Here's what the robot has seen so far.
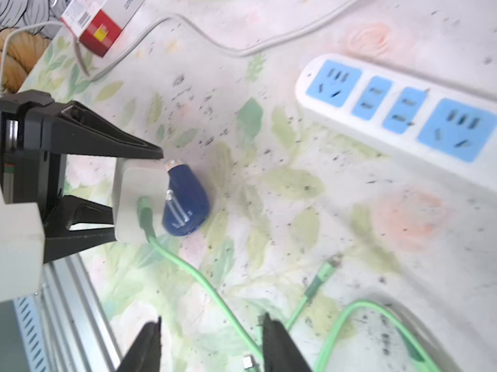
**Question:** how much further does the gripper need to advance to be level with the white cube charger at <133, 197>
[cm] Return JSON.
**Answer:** {"estimate_cm": 11.2}

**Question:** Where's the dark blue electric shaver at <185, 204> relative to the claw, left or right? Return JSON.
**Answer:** {"estimate": "left"}

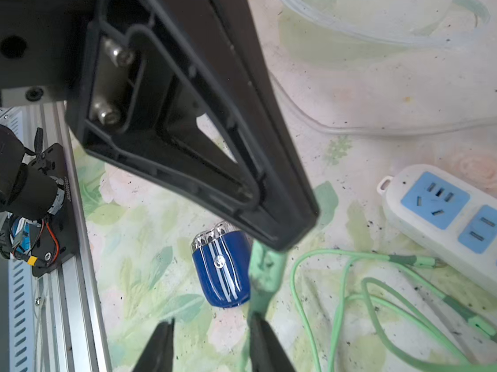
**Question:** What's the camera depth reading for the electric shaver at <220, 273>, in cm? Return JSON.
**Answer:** {"estimate_cm": 26.7}

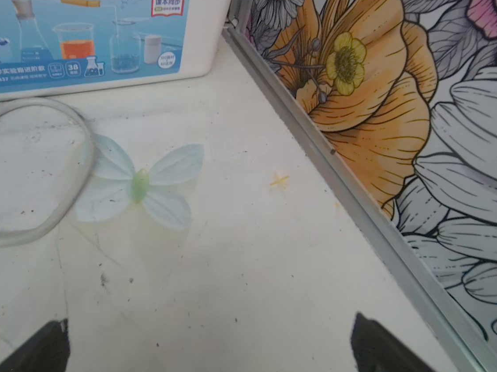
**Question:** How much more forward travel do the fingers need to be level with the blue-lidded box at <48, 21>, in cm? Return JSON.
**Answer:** {"estimate_cm": 18.0}

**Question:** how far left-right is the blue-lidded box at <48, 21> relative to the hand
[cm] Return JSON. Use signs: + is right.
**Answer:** {"right_cm": -12.5}

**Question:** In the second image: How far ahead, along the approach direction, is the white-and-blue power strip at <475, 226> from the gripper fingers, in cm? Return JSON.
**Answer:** {"estimate_cm": 11.2}

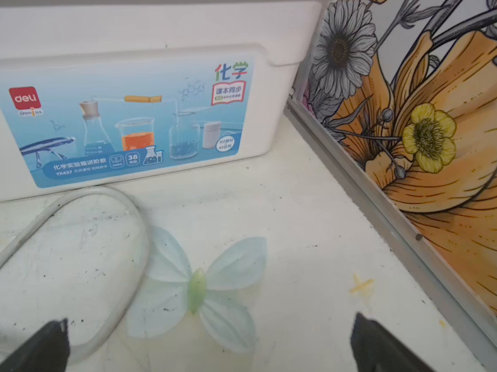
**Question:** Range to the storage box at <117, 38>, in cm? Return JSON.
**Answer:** {"estimate_cm": 18.3}

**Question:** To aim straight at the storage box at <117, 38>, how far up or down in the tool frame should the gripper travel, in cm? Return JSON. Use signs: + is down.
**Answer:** {"down_cm": -7.1}

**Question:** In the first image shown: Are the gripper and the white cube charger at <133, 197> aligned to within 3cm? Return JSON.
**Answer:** {"estimate": false}

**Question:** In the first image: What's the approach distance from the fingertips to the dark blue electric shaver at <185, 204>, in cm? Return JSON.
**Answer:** {"estimate_cm": 18.0}

